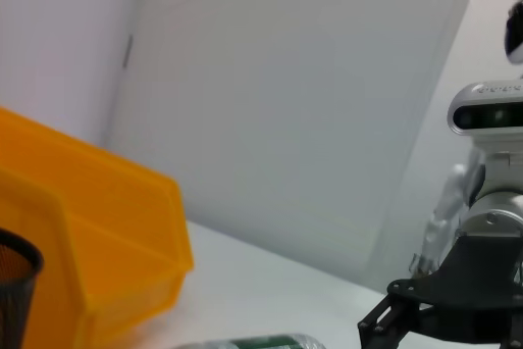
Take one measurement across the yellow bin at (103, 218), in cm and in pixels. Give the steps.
Actual span ≈ 18.8 cm
Edges: (50, 129), (125, 345)
Span in the image = √((125 − 50)² + (345 − 129)²) = 229 px
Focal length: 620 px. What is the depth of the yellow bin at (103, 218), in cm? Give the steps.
Depth = focal length × actual span / span in the image = 620 × 18.8 / 229 = 50.9 cm
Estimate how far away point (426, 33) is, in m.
0.755
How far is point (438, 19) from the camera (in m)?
0.750
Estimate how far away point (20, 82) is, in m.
0.605
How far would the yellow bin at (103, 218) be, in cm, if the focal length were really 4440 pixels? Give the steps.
Depth = focal length × actual span / span in the image = 4440 × 18.8 / 229 = 364.5 cm
